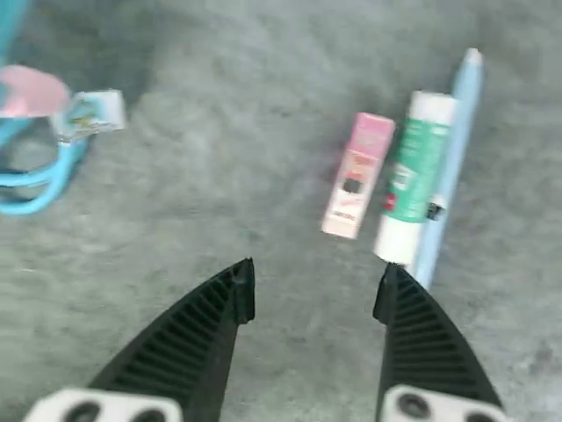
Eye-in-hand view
Operator: How far from pixel (56,306) is pixel (128,178) (inches)?
Robot: 3.3 inches
Operator: How far from the grey carpet @ (219,176) is pixel (437,18) (inches)?
Robot: 5.0 inches
Operator: How far from the pink eraser @ (358,174) is pixel (486,207) (inches)?
Robot: 3.1 inches
Operator: How far from the pale blue pen @ (464,87) is the glue stick @ (415,176) (inches)?
Robot: 1.9 inches
Operator: How far from pixel (56,322) is pixel (338,253) (inches)?
Robot: 6.2 inches
Operator: What is the distance between the camera and the grey carpet @ (219,176) (inches)?
Robot: 7.9 inches
Operator: How far from the camera would you say the glue stick @ (415,176) is (inches)?
Robot: 7.4 inches
